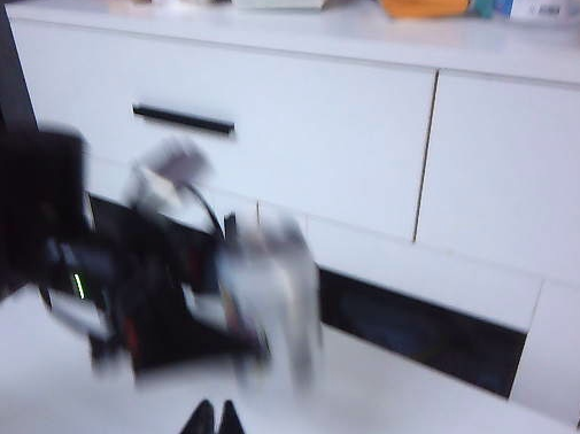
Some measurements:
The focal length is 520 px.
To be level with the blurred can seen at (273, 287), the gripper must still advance 7.5 inches.
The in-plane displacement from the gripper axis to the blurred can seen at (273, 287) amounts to 0.5 inches right and 5.4 inches down.
